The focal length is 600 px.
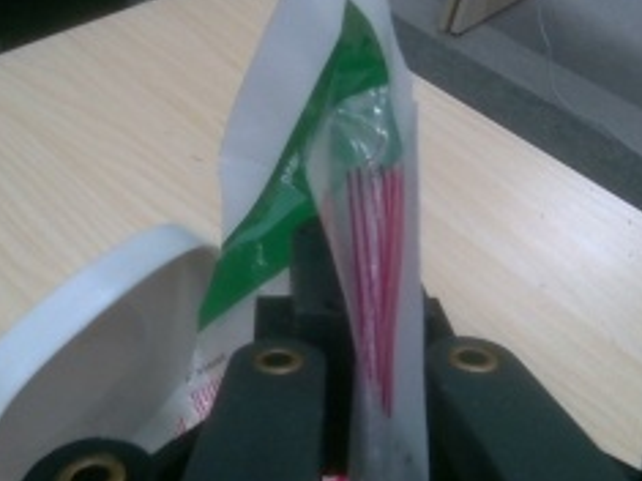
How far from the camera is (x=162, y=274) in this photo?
0.129 meters

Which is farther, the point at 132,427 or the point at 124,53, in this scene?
the point at 124,53

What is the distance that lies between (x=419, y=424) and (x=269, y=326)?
0.028 m

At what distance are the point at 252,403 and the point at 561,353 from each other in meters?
0.315

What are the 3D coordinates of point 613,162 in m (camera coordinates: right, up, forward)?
(0.736, 0.198, 1.540)

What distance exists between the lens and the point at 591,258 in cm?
39.2

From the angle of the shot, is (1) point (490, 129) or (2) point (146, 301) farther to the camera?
(1) point (490, 129)

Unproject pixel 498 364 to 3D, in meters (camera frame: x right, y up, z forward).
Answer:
(0.021, -0.015, 0.074)

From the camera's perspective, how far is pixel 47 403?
0.386ft

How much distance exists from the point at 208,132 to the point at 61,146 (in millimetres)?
100

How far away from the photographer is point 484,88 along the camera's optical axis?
1.663 m

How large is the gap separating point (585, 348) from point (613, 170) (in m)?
1.327

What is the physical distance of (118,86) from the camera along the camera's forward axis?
0.432 meters

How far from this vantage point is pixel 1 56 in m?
0.433

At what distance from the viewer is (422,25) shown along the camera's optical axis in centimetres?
182.6

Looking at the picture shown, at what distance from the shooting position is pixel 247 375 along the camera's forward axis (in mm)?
69

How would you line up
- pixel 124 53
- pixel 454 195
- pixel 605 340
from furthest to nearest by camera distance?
pixel 124 53 > pixel 454 195 > pixel 605 340

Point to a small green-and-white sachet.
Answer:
(321,124)
